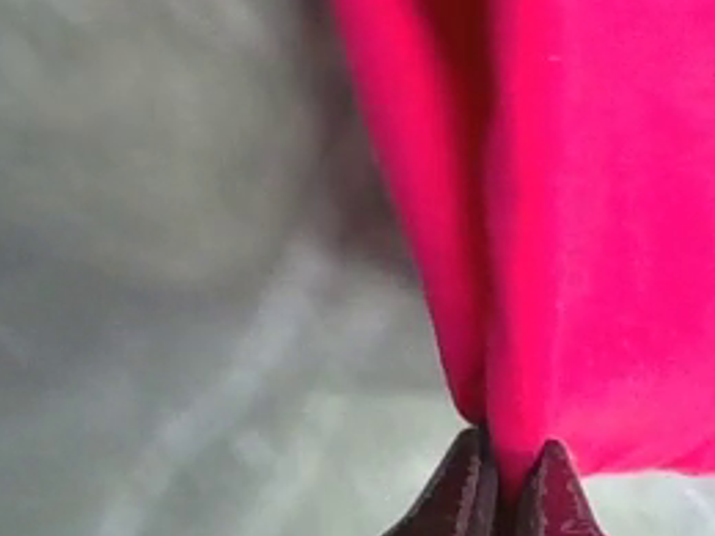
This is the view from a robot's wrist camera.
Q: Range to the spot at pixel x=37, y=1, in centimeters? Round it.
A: About 15 centimeters.
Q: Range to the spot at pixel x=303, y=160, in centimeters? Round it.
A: About 19 centimeters.
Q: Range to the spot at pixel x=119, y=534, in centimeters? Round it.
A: About 19 centimeters.
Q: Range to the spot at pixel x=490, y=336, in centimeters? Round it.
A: About 16 centimeters.
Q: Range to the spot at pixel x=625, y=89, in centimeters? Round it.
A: About 22 centimeters.
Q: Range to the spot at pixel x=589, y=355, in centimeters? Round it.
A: About 22 centimeters.
